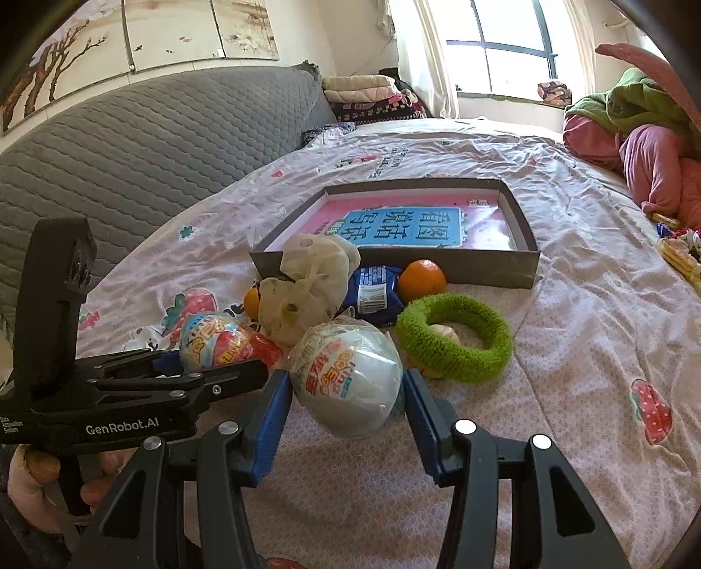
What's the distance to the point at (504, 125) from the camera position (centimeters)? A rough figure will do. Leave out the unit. 103
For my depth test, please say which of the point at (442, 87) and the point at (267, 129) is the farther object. point at (442, 87)
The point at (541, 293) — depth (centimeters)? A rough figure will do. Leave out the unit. 19
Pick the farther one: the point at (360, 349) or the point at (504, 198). point at (504, 198)
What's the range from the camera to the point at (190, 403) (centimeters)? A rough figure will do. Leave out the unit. 9
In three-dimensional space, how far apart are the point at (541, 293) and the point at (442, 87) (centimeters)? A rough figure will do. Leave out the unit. 265
